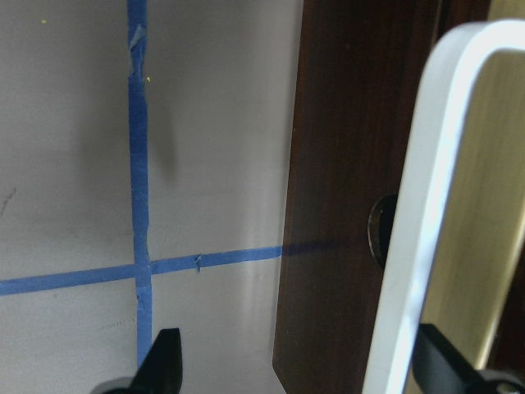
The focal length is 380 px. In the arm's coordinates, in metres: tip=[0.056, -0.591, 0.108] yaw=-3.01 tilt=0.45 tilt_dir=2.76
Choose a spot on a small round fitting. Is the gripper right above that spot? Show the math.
Small round fitting: pixel (378, 240)
Spot straight below the gripper: (215, 230)
Gap right in the picture ≈ 0.053 m
Gap up in the picture ≈ 0.026 m (measured in the arm's xy plane; from this camera angle, the point appears below the landing spot)
Picture right, in the arm's axes = (cos(yaw), sin(yaw)) = (cos(-3.01), sin(-3.01)) = (-0.991, -0.131)
Picture up, in the arm's axes = (-sin(yaw), cos(yaw)) = (0.131, -0.991)
Move = gap right × picture right + gap up × picture up = 0.053 × (-0.991, -0.131) + 0.026 × (0.131, -0.991) = (-0.049, -0.033) m
New position = tip + move = (0.056, -0.591) + (-0.049, -0.033) = (0.007, -0.624) m
Length of the move = √((-0.049)² + (-0.033)²) = 0.059 m
Lined up (within 0.02 m)? 0.059 ≥ 0.02, so no
